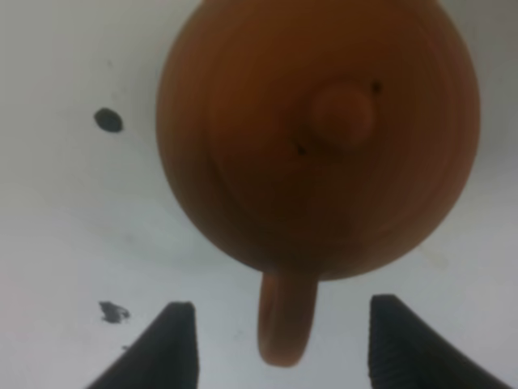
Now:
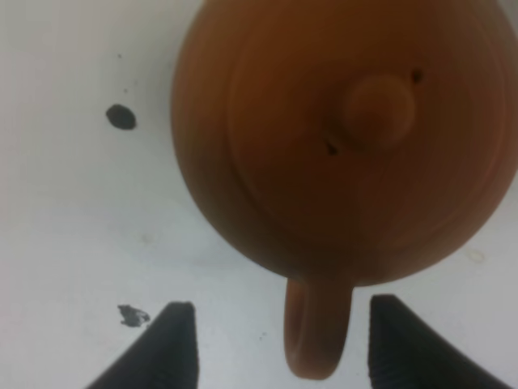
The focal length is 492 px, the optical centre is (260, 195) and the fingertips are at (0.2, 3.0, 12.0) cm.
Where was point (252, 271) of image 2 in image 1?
[231, 270]
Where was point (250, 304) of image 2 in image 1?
[229, 301]
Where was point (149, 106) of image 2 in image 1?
[136, 111]
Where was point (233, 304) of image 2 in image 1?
[213, 302]
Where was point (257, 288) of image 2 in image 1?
[236, 286]
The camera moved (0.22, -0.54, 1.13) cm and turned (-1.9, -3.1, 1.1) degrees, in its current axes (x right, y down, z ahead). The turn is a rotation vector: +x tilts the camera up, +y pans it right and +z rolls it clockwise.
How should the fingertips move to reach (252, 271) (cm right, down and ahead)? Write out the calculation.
Match in image 1: (231, 270)
Lens distortion: small
Corrected for the turn = (231, 270) rotated by (1.9, 3.1, -1.1) degrees = (259, 254)
Disparity in y = 254 - 271 = -17 px
Pixels from centre = 254 - 195 = 59 px
Depth = (focal length * move down - pixels from centre * move ahead) / disparity = (492 * (-0.54) - 59 * 1.13) / (-17) = (-265.68 - 66.67) / (-17) = -332.35 / (-17) = 19.6 cm
Right of the camera = (x - centre x) * depth / focal length = (252 - 260) * 19.6 / 492 = -0.3 cm
Down from the camera = (y - centre y) * depth / focal length = (271 - 195) * 19.6 / 492 = 3.0 cm
From the fingertips = (right, down, depth) - fingertips = (-0.3, 3.0, 19.6) - (0.2, 3.0, 12.0) = (-0.5, 0.0, 7.6) cm
If I closed now, would that point be between the fingertips? no
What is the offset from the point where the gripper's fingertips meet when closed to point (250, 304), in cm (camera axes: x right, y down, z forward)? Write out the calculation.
Match in image 1: (229, 301)
Lens distortion: small
Corrected for the turn = (229, 301) rotated by (1.9, 3.1, -1.1) degrees = (258, 284)
Disparity in y = 284 - 304 = -20 px
Pixels from centre = 284 - 195 = 89 px
Depth = (focal length * move down - pixels from centre * move ahead) / disparity = (492 * (-0.54) - 89 * 1.13) / (-20) = (-265.68 - 100.57) / (-20) = -366.25 / (-20) = 18.3 cm
Right of the camera = (x - centre x) * depth / focal length = (250 - 260) * 18.3 / 492 = -0.4 cm
Down from the camera = (y - centre y) * depth / focal length = (304 - 195) * 18.3 / 492 = 4.1 cm
From the fingertips = (right, down, depth) - fingertips = (-0.4, 4.1, 18.3) - (0.2, 3.0, 12.0) = (-0.6, 1.1, 6.3) cm
If I closed now, would that point be between the fingertips? no
